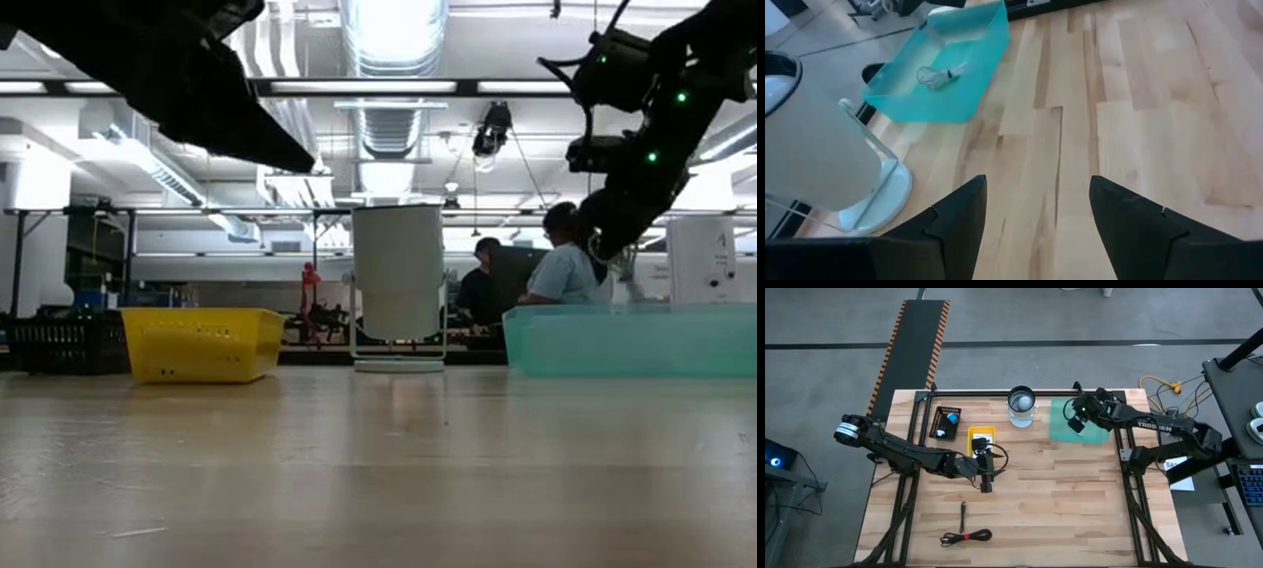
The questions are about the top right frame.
Teleop check — nudging the hand 17 centimeters forward, would it still be short of the bin near (963, 93)? Answer: Yes
In which lateral direction, left or right, does the bin near (963, 93) sit relative to the gripper? Answer: Left
